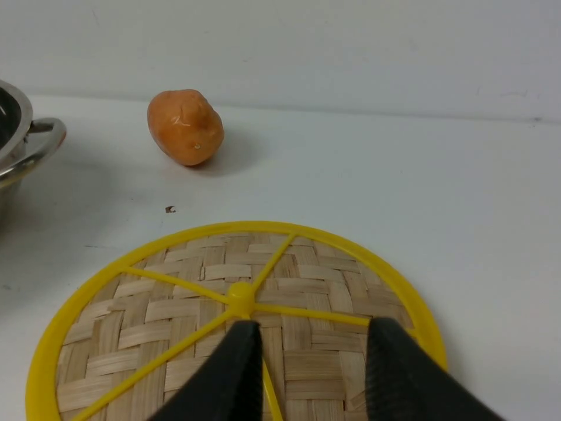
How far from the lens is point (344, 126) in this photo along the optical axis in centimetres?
56.3

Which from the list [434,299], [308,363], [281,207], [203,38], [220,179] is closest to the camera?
[308,363]

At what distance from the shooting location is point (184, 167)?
0.491 meters

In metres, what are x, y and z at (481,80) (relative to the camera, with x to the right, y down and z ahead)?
(0.210, -0.135, 0.552)

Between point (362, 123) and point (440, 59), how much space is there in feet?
0.334

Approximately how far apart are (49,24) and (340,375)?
0.519 m

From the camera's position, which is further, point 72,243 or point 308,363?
point 72,243

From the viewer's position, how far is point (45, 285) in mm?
361

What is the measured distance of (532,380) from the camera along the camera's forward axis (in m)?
0.291

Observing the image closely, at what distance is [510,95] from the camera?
55.6 centimetres

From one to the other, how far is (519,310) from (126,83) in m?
0.483

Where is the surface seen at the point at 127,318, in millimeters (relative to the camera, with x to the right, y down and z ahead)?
(-85, 61, 299)

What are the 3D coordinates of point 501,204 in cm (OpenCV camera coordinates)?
(18.4, -0.5, 43.8)

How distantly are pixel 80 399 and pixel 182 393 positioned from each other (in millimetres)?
205

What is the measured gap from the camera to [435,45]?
21.20 inches

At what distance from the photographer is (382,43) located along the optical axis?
546 mm

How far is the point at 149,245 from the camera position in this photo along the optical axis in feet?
1.217

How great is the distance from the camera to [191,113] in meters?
0.451

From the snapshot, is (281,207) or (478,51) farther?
(478,51)

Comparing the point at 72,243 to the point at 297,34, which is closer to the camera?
the point at 72,243

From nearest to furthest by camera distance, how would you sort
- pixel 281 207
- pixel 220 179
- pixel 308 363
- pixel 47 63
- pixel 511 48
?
pixel 308 363
pixel 281 207
pixel 220 179
pixel 511 48
pixel 47 63

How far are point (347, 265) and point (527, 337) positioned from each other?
0.117m

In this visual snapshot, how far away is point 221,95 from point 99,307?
1.154 feet
